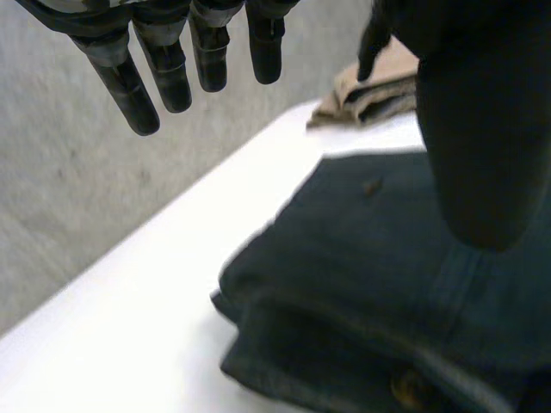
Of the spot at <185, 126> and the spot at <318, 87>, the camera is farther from the spot at <318, 87>.
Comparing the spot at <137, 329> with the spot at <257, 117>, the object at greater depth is the spot at <257, 117>.
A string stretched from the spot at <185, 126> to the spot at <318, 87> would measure 18.3 inches.
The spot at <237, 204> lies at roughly 20.0 inches from the camera.
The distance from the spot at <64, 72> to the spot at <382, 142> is 20.2 inches.
